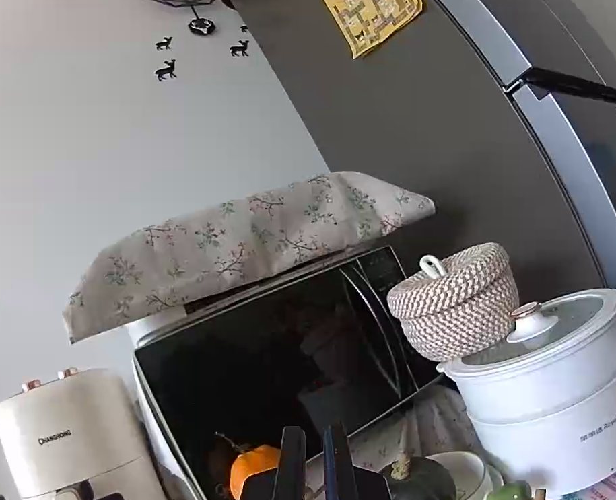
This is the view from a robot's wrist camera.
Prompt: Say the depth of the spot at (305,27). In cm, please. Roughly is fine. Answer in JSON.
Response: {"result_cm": 96}

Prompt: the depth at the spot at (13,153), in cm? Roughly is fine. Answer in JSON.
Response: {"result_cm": 82}

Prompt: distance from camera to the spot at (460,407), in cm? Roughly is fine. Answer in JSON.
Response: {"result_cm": 66}

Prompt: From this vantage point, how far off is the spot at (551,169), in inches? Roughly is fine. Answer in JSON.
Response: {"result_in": 22}

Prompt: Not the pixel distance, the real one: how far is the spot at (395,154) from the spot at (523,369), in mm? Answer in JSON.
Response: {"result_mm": 605}

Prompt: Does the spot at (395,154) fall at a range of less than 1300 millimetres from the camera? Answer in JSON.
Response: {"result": true}

